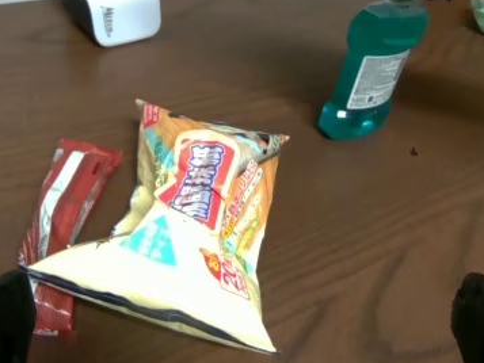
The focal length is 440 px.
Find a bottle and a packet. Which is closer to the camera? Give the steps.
Bottle: pixel (387, 30), depth: about 35.9 cm
Packet: pixel (170, 271), depth: about 24.1 cm
Depths: 24.1 < 35.9
Closer: packet
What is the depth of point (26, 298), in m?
0.102
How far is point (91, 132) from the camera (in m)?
0.401
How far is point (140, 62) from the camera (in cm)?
50.5
